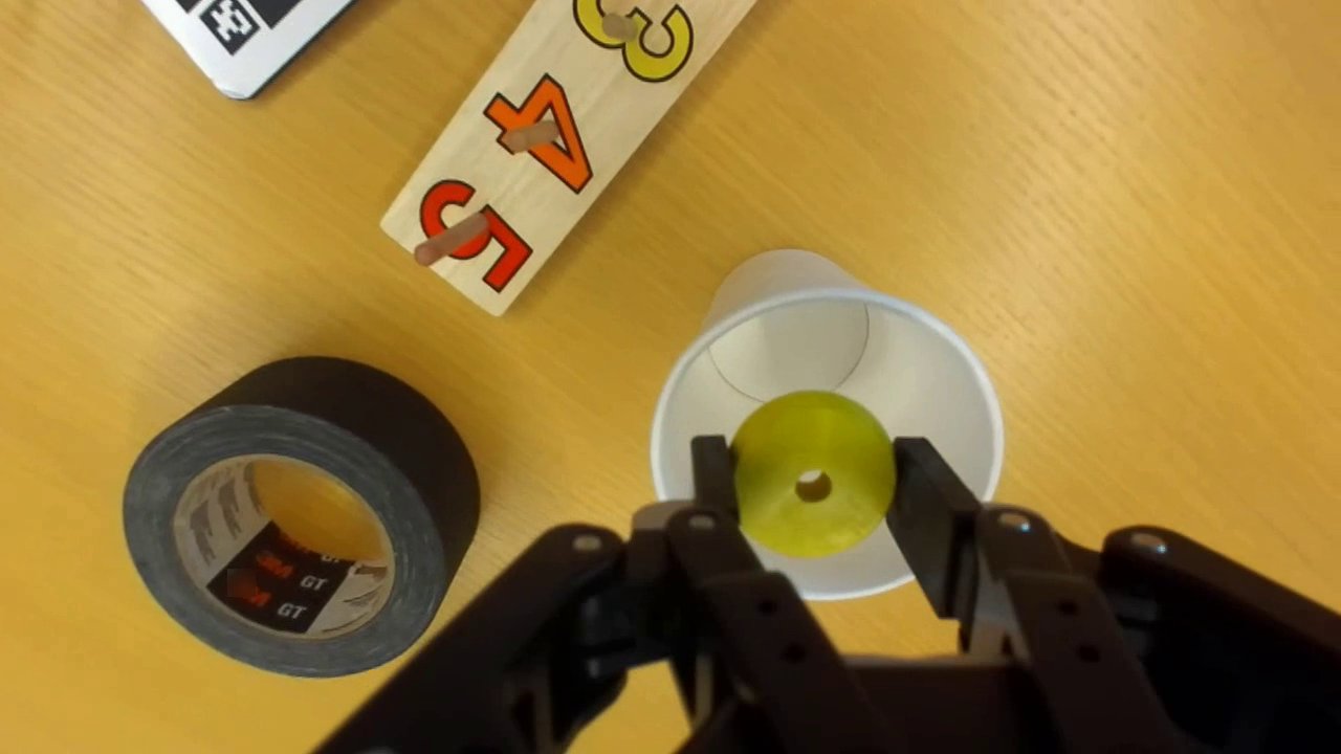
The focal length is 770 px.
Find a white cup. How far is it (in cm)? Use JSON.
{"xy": [803, 331], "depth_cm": 29.0}
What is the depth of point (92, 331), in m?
0.309
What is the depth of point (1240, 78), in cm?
25.8
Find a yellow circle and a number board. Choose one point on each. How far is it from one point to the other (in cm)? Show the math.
Yellow circle: at (812, 451), depth ~ 16.1 cm
Number board: at (593, 82), depth ~ 25.6 cm
Gap in the image plane ~ 12.7 cm
Depth gap = 25.6 - 16.1 = 9.5 cm
Straight-line distance = sqrt(gap in the image plane**2 + depth gap**2) = sqrt(12.7**2 + 9.5**2) = 15.9 cm
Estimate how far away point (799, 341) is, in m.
0.292
